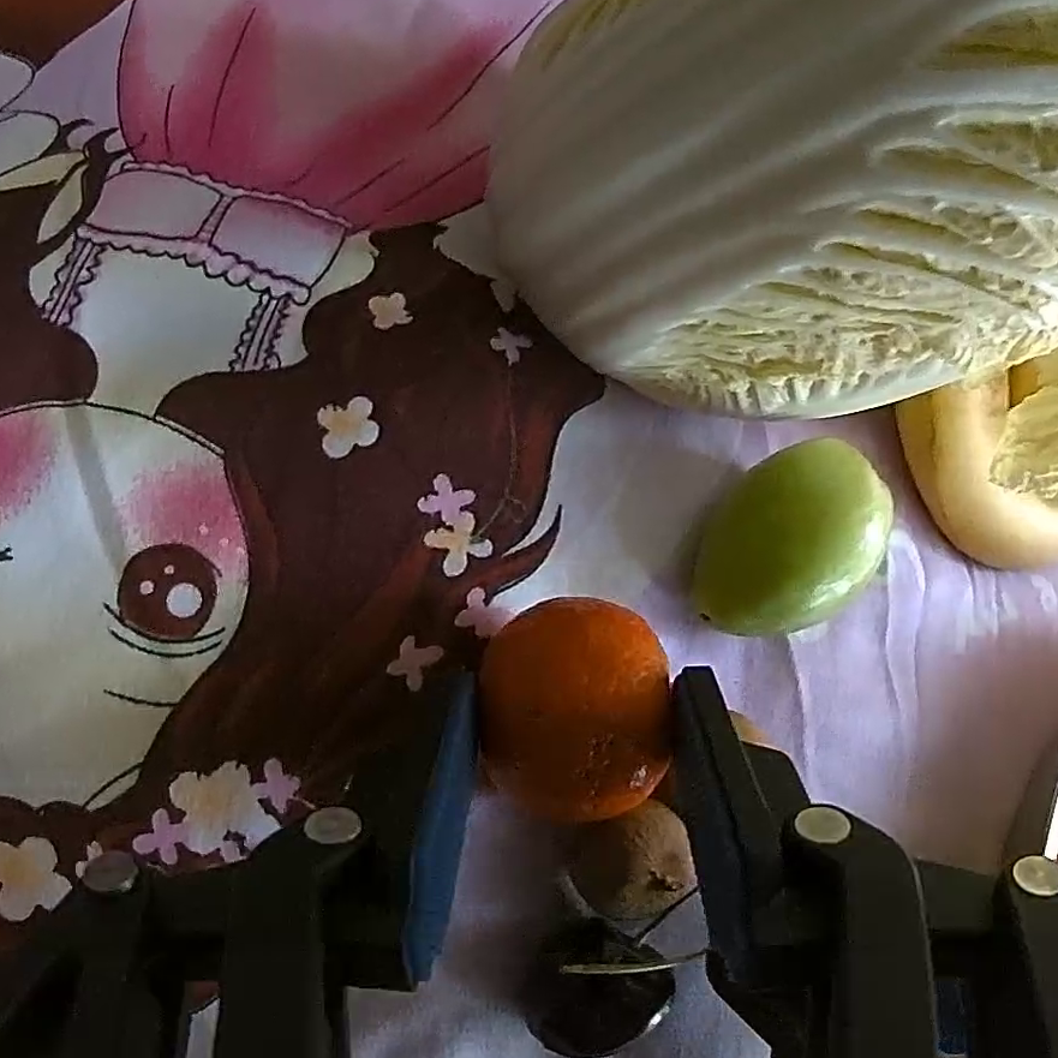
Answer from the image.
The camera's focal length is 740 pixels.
If the green fruit at <800, 533> is handed over to where the dark cherry at <580, 1016> sits, which way does it travel in the image, right or left? left
Zoomed in at the bottom of this image and scrolling up, which of the dark cherry at <580, 1016> or the green fruit at <800, 533> comes into view first? the dark cherry
If we want the dark cherry at <580, 1016> and the green fruit at <800, 533> less likely to touch, which way should the green fruit at <800, 533> be nudged sideways in the picture, right or left? right
